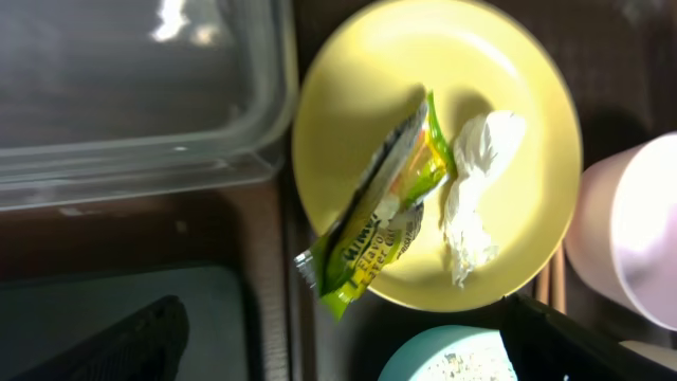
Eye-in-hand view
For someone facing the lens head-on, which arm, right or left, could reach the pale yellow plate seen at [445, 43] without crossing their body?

left

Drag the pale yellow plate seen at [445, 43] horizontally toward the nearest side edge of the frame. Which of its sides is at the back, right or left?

left

